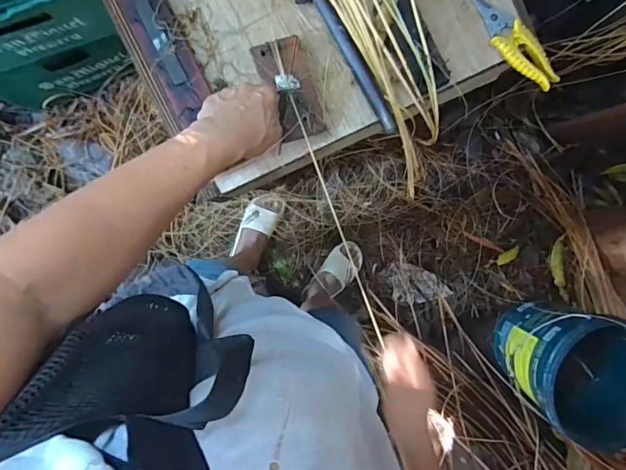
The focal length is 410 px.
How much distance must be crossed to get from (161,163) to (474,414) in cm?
118.6

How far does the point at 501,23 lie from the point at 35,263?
1.863ft

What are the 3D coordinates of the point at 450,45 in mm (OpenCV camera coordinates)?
(188, -256, 527)

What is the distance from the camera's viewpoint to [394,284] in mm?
1313

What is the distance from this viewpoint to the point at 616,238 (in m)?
1.178

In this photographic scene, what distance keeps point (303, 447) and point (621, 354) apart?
1.053m

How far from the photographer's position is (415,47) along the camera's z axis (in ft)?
1.582

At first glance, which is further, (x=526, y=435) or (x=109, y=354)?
(x=526, y=435)

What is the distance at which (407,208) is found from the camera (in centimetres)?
126.4

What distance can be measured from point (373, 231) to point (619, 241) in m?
0.761

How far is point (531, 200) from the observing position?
1.247 metres

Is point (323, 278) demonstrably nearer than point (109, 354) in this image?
No

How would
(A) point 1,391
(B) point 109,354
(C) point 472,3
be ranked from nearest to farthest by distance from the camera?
(A) point 1,391 < (B) point 109,354 < (C) point 472,3

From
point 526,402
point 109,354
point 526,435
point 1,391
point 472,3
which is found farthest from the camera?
point 526,435

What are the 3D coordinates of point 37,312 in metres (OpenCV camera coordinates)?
(-0.156, 0.043, 0.260)

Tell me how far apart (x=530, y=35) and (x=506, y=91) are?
26.92 inches

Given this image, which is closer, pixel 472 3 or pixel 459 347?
pixel 472 3

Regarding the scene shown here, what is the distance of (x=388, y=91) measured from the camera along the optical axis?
517 mm

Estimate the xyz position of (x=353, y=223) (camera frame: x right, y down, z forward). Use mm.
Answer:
(137, -38, 1304)

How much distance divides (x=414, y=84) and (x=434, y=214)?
816 mm

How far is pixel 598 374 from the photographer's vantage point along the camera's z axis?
1.018 meters

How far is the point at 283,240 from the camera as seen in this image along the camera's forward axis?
1.307 meters

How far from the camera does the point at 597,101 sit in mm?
1337
